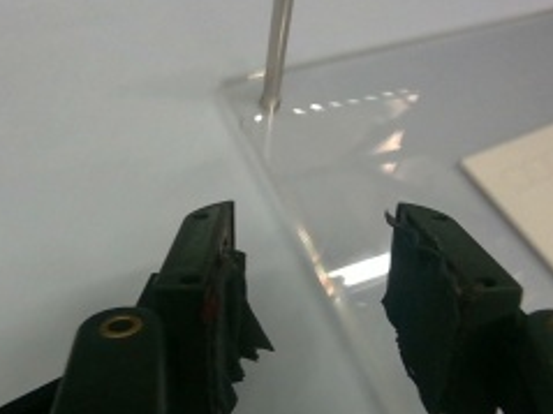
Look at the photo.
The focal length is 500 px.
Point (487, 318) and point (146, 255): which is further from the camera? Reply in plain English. Point (146, 255), it's more distant.
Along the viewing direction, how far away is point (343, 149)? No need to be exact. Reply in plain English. Close to 18 centimetres.
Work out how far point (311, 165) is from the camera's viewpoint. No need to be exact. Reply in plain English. I'd say 18 centimetres.
